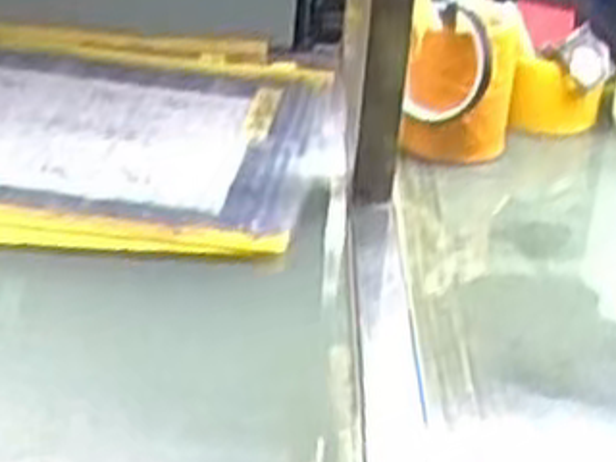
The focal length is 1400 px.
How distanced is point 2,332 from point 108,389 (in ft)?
0.47

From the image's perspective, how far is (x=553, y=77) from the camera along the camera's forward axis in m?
1.17

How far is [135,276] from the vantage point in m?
1.03

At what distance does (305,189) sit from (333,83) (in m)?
0.23

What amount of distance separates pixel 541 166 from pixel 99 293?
391 mm

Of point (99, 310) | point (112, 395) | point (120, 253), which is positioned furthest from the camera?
point (112, 395)

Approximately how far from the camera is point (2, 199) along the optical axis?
970 mm

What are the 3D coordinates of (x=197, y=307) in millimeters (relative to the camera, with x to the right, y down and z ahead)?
(-85, 58, 1074)

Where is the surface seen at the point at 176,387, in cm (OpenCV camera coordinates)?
(-10.9, 13.0, 115.3)

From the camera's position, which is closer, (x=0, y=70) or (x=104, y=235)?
(x=104, y=235)

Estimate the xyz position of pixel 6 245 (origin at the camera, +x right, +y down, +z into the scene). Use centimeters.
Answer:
(-19.7, 0.9, 91.6)

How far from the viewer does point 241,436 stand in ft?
3.95

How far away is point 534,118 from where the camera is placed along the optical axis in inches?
45.70

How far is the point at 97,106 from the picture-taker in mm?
1154

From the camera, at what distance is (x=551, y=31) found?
1.22 metres

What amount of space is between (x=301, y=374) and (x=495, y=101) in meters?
0.28

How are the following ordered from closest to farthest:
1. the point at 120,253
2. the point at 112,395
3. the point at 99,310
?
1. the point at 120,253
2. the point at 99,310
3. the point at 112,395

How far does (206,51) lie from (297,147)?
26.9cm

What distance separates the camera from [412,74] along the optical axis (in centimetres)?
104.0

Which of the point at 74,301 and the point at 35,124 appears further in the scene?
the point at 35,124

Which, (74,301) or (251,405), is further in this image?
(251,405)

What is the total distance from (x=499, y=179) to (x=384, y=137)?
14.7 cm

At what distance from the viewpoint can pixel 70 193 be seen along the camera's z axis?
3.254ft
